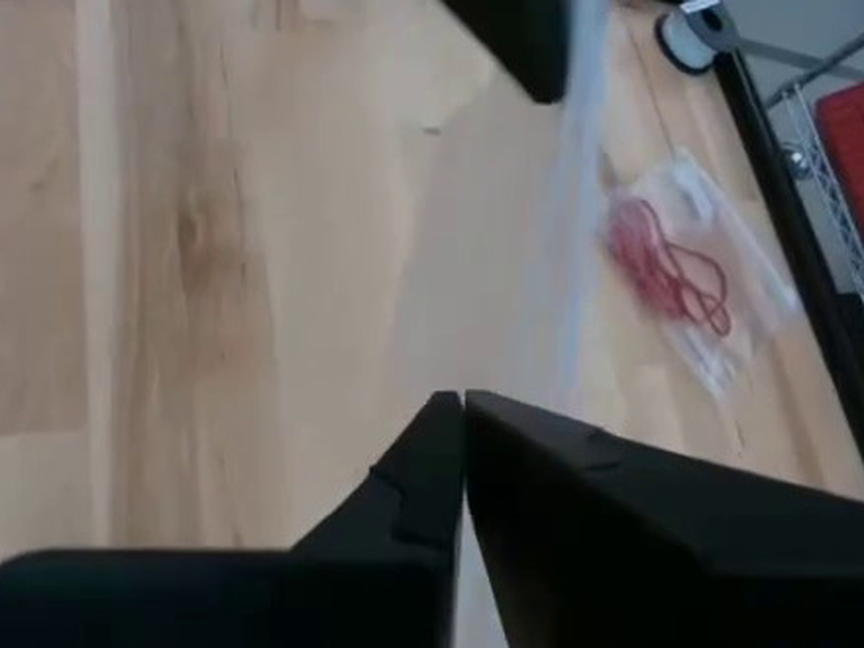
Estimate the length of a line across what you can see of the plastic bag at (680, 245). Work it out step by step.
True span ≈ 15.5 cm
Endpoints: (635, 184), (756, 349)
Span in the image = √((756 - 635)² + (349 - 184)²) = 205 px
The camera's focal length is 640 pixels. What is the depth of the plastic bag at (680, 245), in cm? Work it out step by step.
Distance = focal length · true span / span in the image = 640 · 15.5 / 205 = 48.4 cm
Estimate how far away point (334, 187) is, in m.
0.371
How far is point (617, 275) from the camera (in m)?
0.445
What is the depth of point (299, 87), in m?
0.386
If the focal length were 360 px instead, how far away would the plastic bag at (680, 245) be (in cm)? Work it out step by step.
Distance = focal length · true span / span in the image = 360 · 15.5 / 205 = 27.2 cm
